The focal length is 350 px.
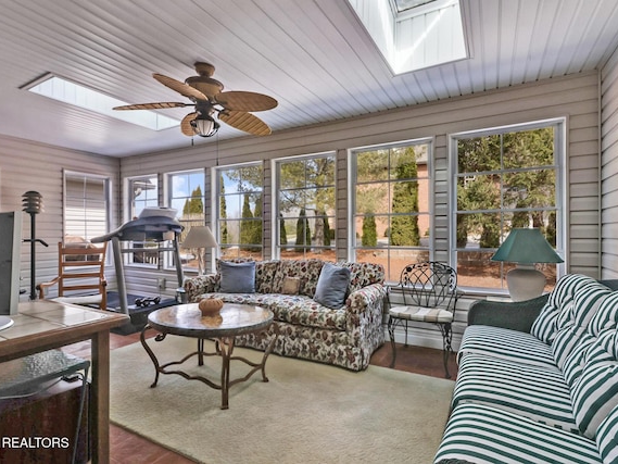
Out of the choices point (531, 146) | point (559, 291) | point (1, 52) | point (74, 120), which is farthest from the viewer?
point (74, 120)

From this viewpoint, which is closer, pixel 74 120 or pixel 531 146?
pixel 531 146

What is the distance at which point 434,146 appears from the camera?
378 centimetres

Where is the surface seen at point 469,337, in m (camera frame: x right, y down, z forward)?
(1.12, 0.74, 2.40)

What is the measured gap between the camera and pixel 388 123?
406 cm

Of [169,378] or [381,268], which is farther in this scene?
[381,268]

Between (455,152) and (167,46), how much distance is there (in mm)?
2917

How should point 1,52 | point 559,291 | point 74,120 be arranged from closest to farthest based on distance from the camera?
point 559,291 → point 1,52 → point 74,120

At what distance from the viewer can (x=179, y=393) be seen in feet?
8.76

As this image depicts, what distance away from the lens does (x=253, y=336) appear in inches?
148

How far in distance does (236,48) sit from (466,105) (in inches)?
93.8

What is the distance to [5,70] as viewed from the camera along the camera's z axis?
3045mm

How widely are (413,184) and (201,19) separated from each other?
268 cm

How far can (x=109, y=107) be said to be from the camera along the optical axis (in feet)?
13.8

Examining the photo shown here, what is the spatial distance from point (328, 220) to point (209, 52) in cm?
242

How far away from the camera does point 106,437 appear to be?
5.30 ft

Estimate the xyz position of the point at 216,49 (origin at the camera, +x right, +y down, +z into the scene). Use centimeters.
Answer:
(-71, -140, 269)

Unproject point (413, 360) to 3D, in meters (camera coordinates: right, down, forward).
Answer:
(1.03, 1.26, 3.38)

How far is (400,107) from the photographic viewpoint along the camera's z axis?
3.94 meters

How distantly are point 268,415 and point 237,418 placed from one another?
207mm

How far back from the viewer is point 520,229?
9.28 ft

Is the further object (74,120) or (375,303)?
(74,120)

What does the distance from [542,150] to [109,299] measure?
5.96 metres
